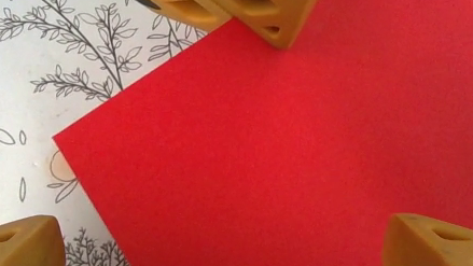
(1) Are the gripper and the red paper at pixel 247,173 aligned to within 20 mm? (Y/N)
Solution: Y
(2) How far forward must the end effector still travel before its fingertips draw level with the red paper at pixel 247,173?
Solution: 26 mm
